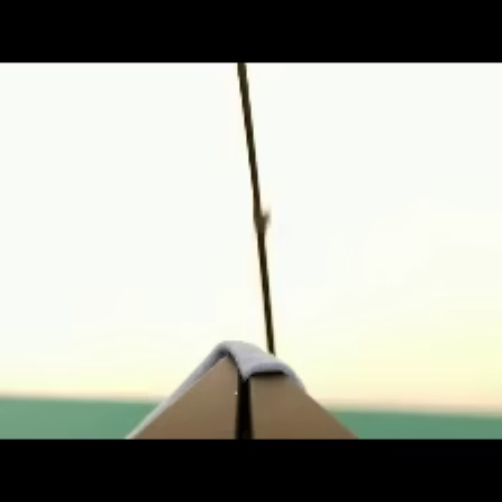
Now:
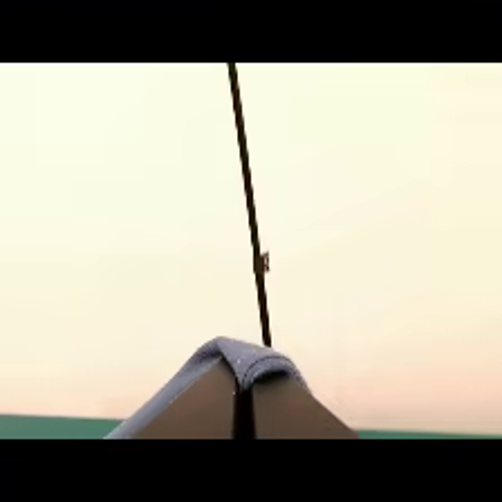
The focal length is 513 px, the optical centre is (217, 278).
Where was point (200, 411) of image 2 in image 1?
on the gripper
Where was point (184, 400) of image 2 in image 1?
on the gripper
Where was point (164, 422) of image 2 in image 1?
on the gripper
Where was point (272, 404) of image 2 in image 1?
on the gripper
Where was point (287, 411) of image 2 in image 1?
on the gripper
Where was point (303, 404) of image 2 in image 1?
on the gripper
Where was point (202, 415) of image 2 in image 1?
on the gripper
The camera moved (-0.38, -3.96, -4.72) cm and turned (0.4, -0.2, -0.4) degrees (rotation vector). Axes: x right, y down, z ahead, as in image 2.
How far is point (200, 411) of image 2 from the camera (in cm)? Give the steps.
In image 1: it moves with the camera, so can't triangulate
Depth by eye ≈ 11.9 cm
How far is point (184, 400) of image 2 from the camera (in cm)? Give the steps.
In image 1: it moves with the camera, so can't triangulate
Depth by eye ≈ 12.6 cm
